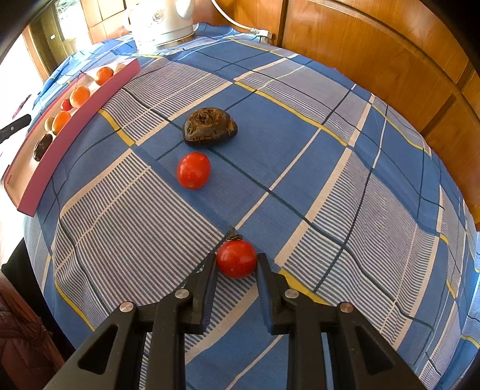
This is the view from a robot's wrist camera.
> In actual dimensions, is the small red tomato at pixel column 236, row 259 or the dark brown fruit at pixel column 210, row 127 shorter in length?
the small red tomato
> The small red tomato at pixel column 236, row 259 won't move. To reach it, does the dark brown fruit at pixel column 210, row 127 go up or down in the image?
down
